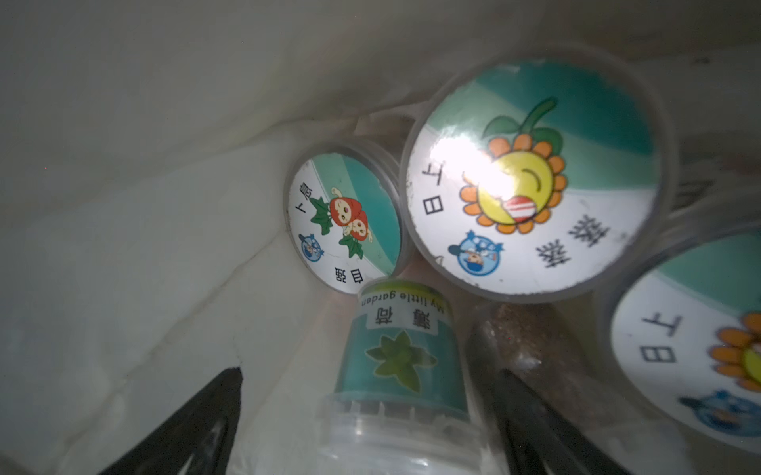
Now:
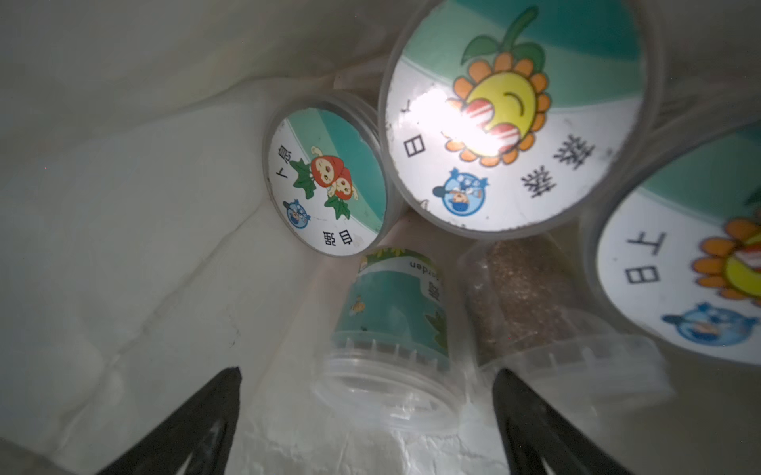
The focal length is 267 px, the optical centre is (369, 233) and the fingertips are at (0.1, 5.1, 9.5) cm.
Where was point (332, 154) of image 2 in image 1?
[351, 197]
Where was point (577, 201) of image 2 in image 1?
[591, 277]
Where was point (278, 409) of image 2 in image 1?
[273, 446]
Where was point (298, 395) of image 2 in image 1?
[293, 434]
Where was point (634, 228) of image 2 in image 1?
[649, 308]
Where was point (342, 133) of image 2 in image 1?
[362, 179]
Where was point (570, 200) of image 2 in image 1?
[584, 275]
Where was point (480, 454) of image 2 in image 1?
out of view
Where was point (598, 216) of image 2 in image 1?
[612, 293]
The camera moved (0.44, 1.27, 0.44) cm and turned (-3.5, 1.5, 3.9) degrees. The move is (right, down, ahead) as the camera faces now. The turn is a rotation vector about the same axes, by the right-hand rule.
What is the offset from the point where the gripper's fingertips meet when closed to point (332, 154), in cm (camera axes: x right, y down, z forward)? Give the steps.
Same point in image 1: (351, 197)
Lens distortion: small, but non-square pixels can throw off triangulation
Estimated depth ≈ 13.0 cm
Right of the camera ≈ -1.8 cm
Down from the camera ≈ -3.6 cm
Offset = (right, down, depth) - fingertips = (-1.8, -3.6, 13.0) - (0.1, 5.1, 9.5) = (-1.9, -8.7, 3.5) cm
Is that point where the fingertips would close? no
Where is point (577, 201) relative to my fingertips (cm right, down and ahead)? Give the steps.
Same point in image 1: (591, 277)
Lens distortion: small, but non-square pixels can throw off triangulation
Estimated depth ≈ 8.7 cm
Right of the camera = (x - centre x) * depth / focal length = (577 - 369) * 8.7 / 267 = 6.8 cm
Down from the camera = (y - centre y) * depth / focal length = (201 - 233) * 8.7 / 267 = -1.0 cm
Offset = (right, down, depth) - fingertips = (6.8, -1.0, 8.7) - (0.1, 5.1, 9.5) = (6.7, -6.1, -0.8) cm
Is that point where the fingertips would close? no
